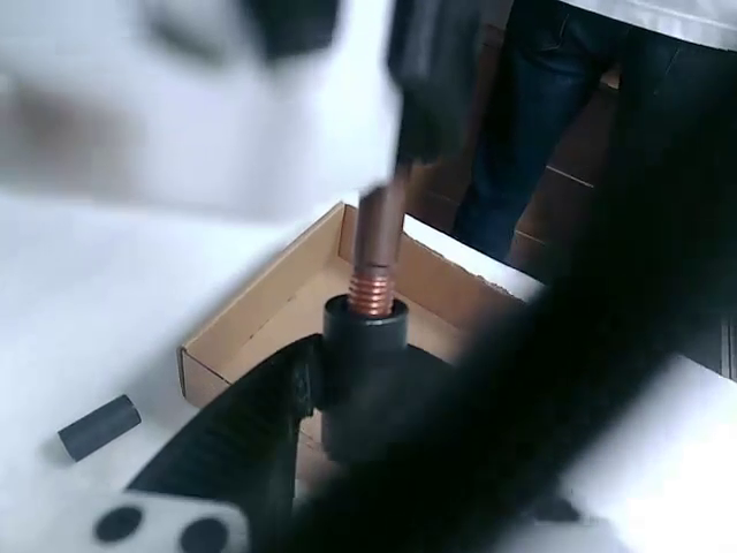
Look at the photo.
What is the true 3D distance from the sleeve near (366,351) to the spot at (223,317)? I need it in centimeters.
17.7 centimeters

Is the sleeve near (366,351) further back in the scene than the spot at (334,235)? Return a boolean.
false

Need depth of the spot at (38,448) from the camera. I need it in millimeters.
259 millimeters

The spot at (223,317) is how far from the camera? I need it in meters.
0.284 meters

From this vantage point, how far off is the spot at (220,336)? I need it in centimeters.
29.0 centimeters

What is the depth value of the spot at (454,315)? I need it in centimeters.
36.6 centimeters

